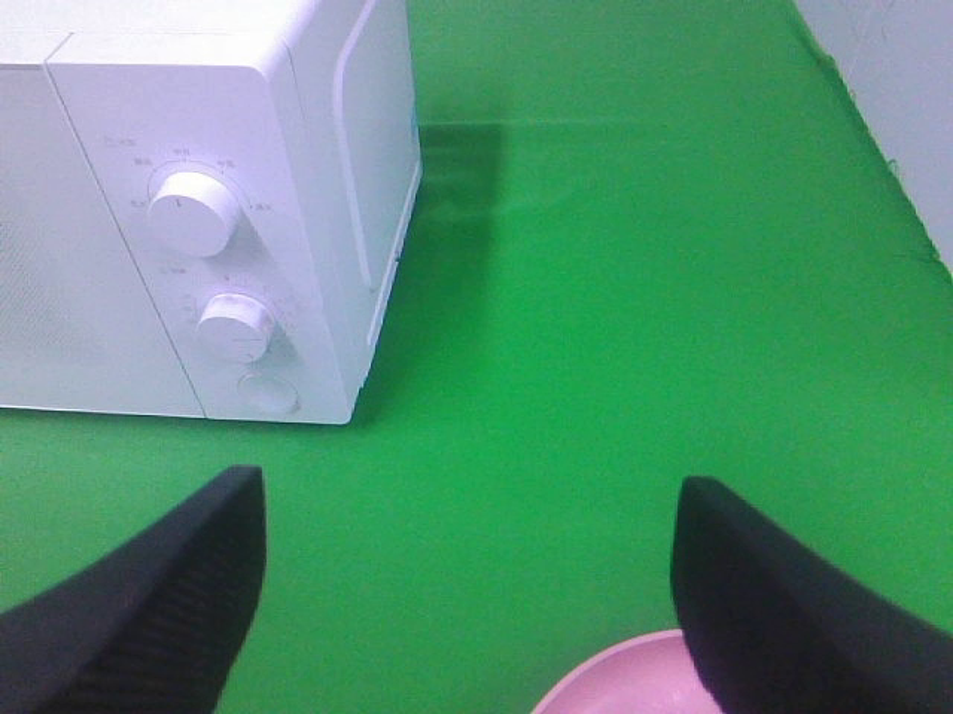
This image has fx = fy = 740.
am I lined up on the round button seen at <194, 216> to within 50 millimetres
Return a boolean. false
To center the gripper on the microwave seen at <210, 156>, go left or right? I'd say left.
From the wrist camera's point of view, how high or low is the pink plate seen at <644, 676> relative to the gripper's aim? Just 209 millimetres down.
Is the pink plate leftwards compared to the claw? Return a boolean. false
